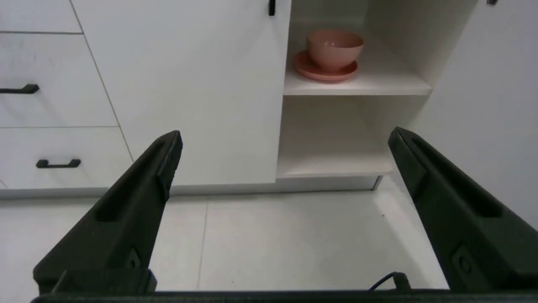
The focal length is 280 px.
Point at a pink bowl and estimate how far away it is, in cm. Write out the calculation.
Pixel: (334, 54)
Edges: (308, 50), (361, 50)
Size in the image = 361 − 308 = 53 px
True size ≈ 12.6 cm
Depth = focal length × true size ÷ size in the image = 280 × 12.6 ÷ 53 = 66.6 cm
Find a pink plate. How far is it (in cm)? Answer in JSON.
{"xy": [307, 68], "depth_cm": 68.0}
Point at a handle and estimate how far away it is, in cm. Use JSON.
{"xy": [42, 164], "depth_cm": 69.0}
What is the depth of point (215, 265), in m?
0.726
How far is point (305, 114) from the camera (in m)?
1.000
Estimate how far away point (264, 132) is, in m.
0.682
